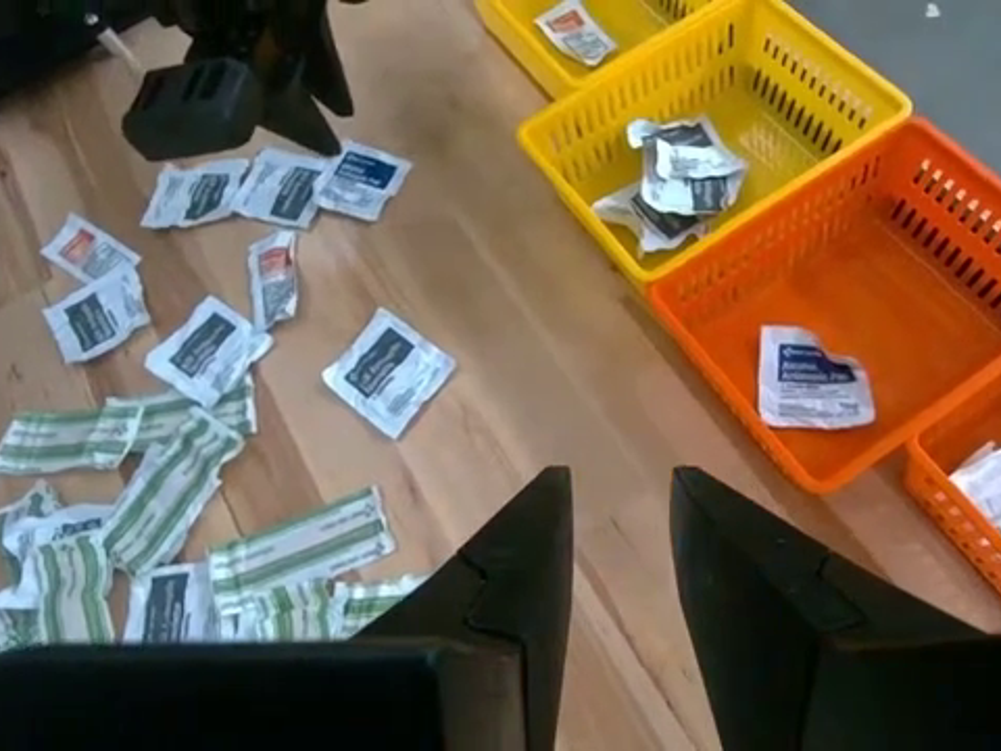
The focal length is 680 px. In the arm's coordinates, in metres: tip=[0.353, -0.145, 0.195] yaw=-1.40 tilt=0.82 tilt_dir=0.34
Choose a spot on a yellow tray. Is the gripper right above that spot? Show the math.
Yellow tray: at (745, 65)
Going straight down, the gripper lands at: (676, 619)
Gap right in the picture ≈ 0.060 m
Gap up in the picture ≈ 0.290 m
Picture right, in the arm's axes = (cos(yaw), sin(yaw)) = (cos(-1.40), sin(-1.40)) = (0.170, -0.985)
Picture up, in the arm's axes = (-sin(yaw), cos(yaw)) = (0.985, 0.170)
Move = gap right × picture right + gap up × picture up = 0.060 × (0.170, -0.985) + 0.290 × (0.985, 0.170) = (0.296, -0.010) m
New position = tip + move = (0.353, -0.145) + (0.296, -0.010) = (0.649, -0.155) m
Length of the move = √(0.296² + (-0.010)²) = 0.296 m
Lined up (within 0.02 m)? 0.296 ≥ 0.02, so no
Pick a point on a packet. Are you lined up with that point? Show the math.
Packet: at (393, 372)
Going straight down, the gripper lands at: (676, 619)
Gap right in the picture ≈ -0.138 m
Gap up in the picture ≈ 0.124 m
Picture right, in the arm's axes = (cos(yaw), sin(yaw)) = (cos(-1.40), sin(-1.40)) = (0.170, -0.985)
Picture up, in the arm's axes = (-sin(yaw), cos(yaw)) = (0.985, 0.170)
Move = gap right × picture right + gap up × picture up = -0.138 × (0.170, -0.985) + 0.124 × (0.985, 0.170) = (0.099, 0.157) m
New position = tip + move = (0.353, -0.145) + (0.099, 0.157) = (0.452, 0.012) m
Length of the move = √(0.099² + 0.157²) = 0.186 m
Lined up (within 0.02 m)? 0.186 ≥ 0.02, so no
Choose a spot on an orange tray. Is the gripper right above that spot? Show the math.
Orange tray: at (901, 259)
Going straight down, the gripper lands at: (676, 619)
Gap right in the picture ≈ 0.123 m
Gap up in the picture ≈ 0.167 m
Picture right, in the arm's axes = (cos(yaw), sin(yaw)) = (cos(-1.40), sin(-1.40)) = (0.170, -0.985)
Picture up, in the arm's axes = (-sin(yaw), cos(yaw)) = (0.985, 0.170)
Move = gap right × picture right + gap up × picture up = 0.123 × (0.170, -0.985) + 0.167 × (0.985, 0.170) = (0.185, -0.093) m
New position = tip + move = (0.353, -0.145) + (0.185, -0.093) = (0.538, -0.238) m
Length of the move = √(0.185² + (-0.093)²) = 0.207 m
Lined up (within 0.02 m)? 0.207 ≥ 0.02, so no
